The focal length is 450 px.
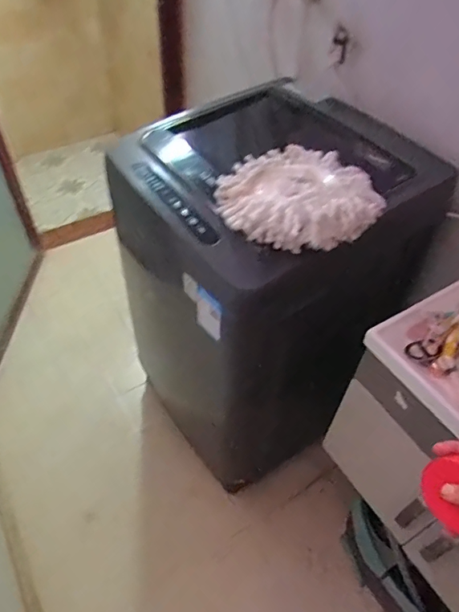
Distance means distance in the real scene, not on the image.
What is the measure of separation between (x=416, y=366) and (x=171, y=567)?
909mm

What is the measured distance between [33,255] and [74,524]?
106.4 centimetres

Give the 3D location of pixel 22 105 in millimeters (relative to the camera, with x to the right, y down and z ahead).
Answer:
(-1150, -1115, 2498)

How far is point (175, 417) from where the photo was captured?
1.337m

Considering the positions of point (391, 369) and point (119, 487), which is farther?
point (119, 487)

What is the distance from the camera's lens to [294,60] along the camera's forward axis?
114.8 cm

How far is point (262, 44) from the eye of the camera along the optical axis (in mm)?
1078

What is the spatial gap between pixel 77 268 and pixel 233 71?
0.981 metres

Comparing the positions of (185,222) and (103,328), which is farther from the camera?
(103,328)

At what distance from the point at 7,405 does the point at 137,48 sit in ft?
5.533

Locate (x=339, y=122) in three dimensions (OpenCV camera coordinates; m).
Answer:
(0.214, -0.356, 0.871)

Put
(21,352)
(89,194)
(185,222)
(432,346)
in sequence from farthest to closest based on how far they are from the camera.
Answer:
(89,194) > (21,352) > (185,222) > (432,346)

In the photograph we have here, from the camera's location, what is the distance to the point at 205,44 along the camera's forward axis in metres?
1.458

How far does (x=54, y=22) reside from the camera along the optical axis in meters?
2.088

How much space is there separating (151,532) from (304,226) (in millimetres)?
983

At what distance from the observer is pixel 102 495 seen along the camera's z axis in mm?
1267

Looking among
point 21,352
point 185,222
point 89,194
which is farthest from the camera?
point 89,194

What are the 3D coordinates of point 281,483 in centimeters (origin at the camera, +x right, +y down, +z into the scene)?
(14.5, 49.8, 125.7)

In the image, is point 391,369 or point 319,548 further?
point 319,548

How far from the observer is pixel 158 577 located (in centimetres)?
117.9

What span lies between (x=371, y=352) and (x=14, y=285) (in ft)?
4.850

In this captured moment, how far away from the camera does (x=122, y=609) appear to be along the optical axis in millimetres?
1118

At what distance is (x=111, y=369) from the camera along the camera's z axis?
160.3cm
